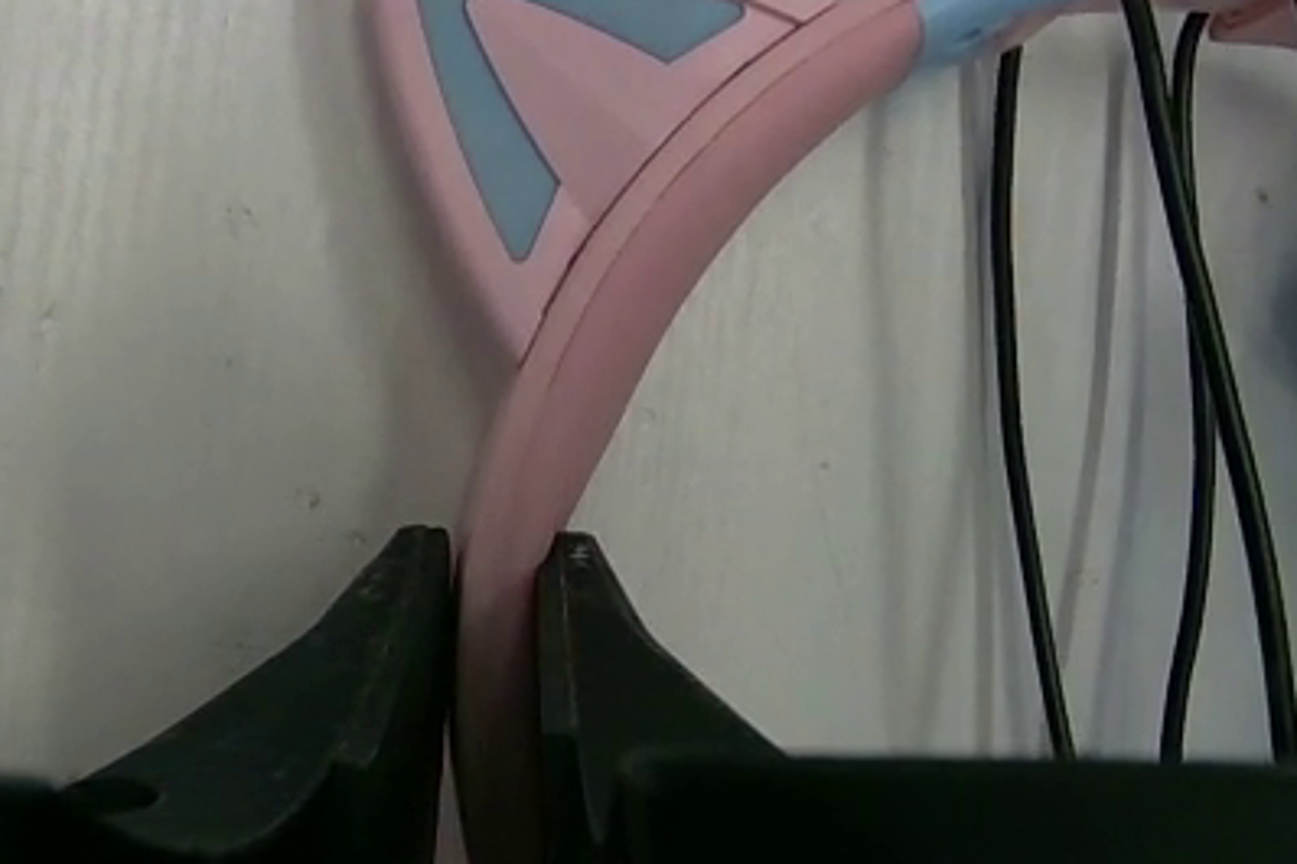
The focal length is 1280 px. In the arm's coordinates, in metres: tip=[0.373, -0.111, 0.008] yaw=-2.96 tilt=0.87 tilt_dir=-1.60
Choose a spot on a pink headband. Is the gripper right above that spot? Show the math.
Pink headband: at (659, 148)
Going straight down, the gripper lands at: (493, 564)
Error right in the image ≈ 0.018 m
Error up in the image ≈ 0.047 m
Image right, in the arm's axes = (cos(yaw), sin(yaw)) = (cos(-2.96), sin(-2.96)) = (-0.984, -0.181)
Image up, in the arm's axes = (-sin(yaw), cos(yaw)) = (0.181, -0.984)
Move = error right * image right + error up * image up = 0.018 * (-0.984, -0.181) + 0.047 * (0.181, -0.984) = (-0.009, -0.050) m
Goal = tip + move = (0.373, -0.111) + (-0.009, -0.050) = (0.364, -0.161) m
Length of the move = sqrt((-0.009)^2 + (-0.050)^2) = 0.051 m
Lined up (within 0.02 m)? 0.051 >= 0.02, so no
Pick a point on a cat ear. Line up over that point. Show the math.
Cat ear: at (552, 40)
Going straight down, the gripper lands at: (493, 564)
Error right in the image ≈ 0.006 m
Error up in the image ≈ 0.059 m
Image right, in the arm's axes = (cos(yaw), sin(yaw)) = (cos(-2.96), sin(-2.96)) = (-0.984, -0.181)
Image up, in the arm's axes = (-sin(yaw), cos(yaw)) = (0.181, -0.984)
Move = error right * image right + error up * image up = 0.006 * (-0.984, -0.181) + 0.059 * (0.181, -0.984) = (0.005, -0.059) m
Goal = tip + move = (0.373, -0.111) + (0.005, -0.059) = (0.378, -0.170) m
Length of the move = sqrt(0.005^2 + (-0.059)^2) = 0.059 m
Lined up before the move (within 0.02 m)? 0.059 >= 0.02, so no
